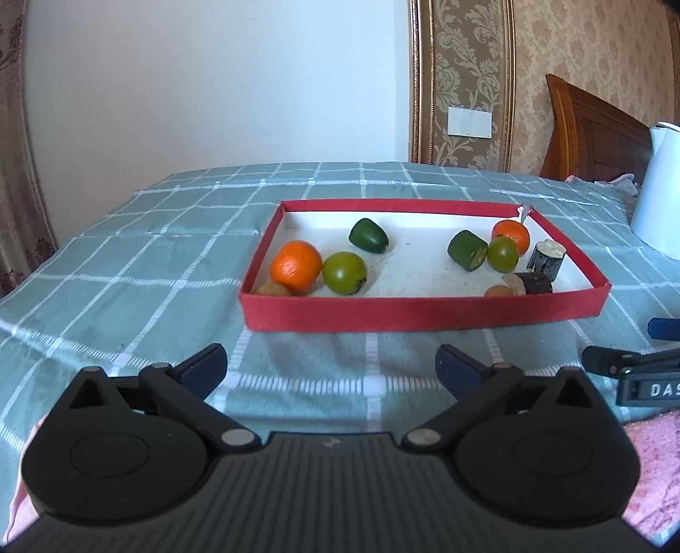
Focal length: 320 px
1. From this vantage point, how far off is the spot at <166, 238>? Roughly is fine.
about 37 centimetres
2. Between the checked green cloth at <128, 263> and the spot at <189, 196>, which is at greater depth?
the spot at <189, 196>
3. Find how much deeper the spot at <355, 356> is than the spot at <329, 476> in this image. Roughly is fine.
about 15 centimetres
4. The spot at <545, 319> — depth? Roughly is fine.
about 21 centimetres
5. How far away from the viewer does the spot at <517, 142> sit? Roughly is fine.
about 96 centimetres
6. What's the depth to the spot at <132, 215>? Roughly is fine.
about 46 centimetres
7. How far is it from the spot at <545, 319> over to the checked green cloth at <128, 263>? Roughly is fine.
about 42 centimetres
